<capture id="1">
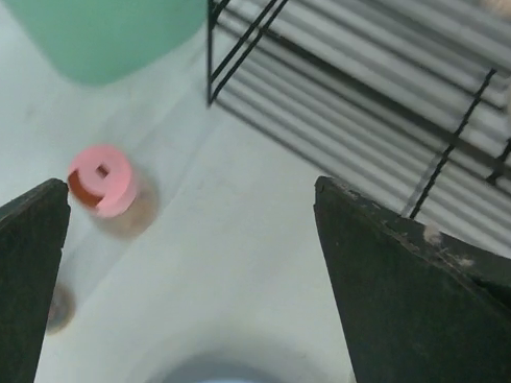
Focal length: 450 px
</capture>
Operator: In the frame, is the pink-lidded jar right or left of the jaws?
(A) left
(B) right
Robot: (A) left
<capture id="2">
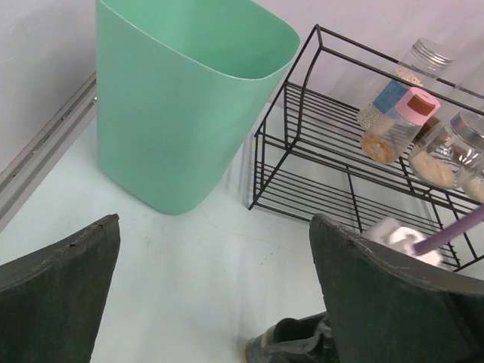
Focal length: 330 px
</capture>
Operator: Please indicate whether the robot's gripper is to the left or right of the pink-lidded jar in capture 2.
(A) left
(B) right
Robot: (A) left
